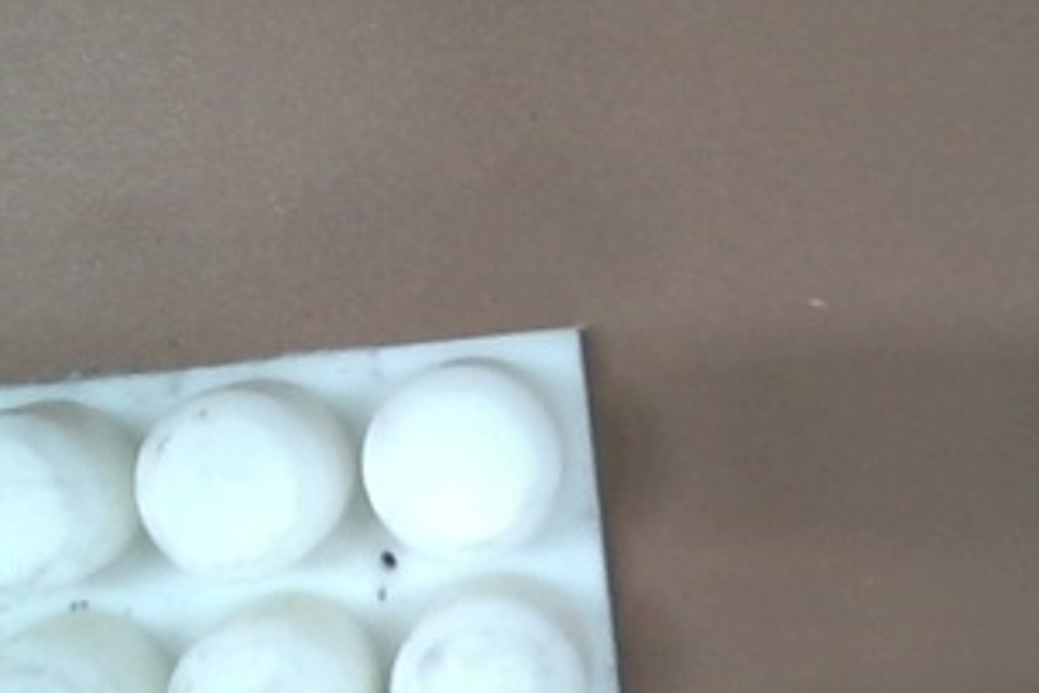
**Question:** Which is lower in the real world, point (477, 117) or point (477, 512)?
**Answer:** point (477, 117)

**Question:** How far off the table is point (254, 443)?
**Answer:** around 0.020 m

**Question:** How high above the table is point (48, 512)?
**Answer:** around 0.021 m

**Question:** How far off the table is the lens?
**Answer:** around 0.195 m

